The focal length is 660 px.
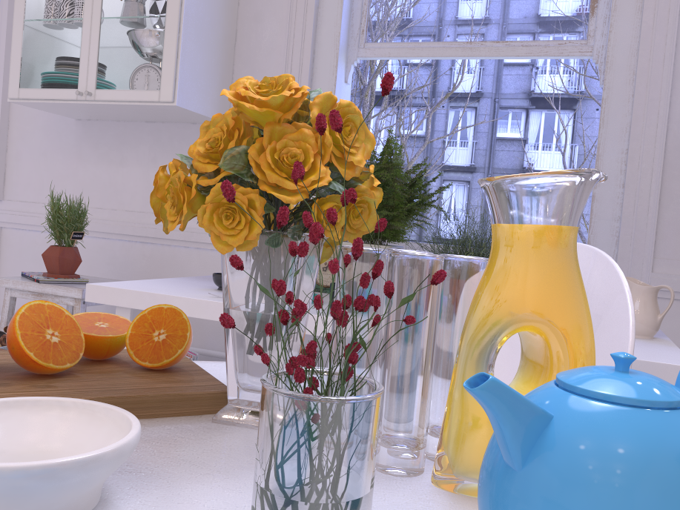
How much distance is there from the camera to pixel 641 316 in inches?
65.8

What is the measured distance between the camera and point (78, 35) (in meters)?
2.59

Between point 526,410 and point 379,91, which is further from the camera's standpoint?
point 379,91

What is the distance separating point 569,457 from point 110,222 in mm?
2944

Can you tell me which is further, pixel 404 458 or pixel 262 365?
pixel 262 365

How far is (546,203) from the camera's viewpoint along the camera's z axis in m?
0.50

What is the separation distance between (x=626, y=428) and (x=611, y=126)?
224 centimetres

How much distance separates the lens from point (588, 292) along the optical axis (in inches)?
42.5

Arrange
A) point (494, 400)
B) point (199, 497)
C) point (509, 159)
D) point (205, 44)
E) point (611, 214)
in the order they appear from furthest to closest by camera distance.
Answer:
point (509, 159)
point (205, 44)
point (611, 214)
point (199, 497)
point (494, 400)

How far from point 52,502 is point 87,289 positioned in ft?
4.96

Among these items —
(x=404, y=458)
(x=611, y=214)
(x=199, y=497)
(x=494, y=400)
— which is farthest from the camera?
(x=611, y=214)

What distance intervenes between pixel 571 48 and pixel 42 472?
2.49 metres

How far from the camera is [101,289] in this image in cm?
180

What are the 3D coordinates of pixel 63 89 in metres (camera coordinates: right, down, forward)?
(-1.10, -0.66, 2.62)

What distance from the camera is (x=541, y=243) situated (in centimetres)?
51

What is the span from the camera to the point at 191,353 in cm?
249

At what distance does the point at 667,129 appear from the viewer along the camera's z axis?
2.23m

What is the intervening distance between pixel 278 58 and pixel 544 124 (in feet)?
11.4

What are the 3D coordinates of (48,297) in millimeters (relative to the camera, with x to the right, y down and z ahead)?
(-1077, 157, 2440)

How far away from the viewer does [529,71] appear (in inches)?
220

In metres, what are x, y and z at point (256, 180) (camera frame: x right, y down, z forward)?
(-0.07, -0.06, 0.56)

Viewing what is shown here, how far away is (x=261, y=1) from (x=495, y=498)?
2727 mm

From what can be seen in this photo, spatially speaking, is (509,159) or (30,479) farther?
(509,159)
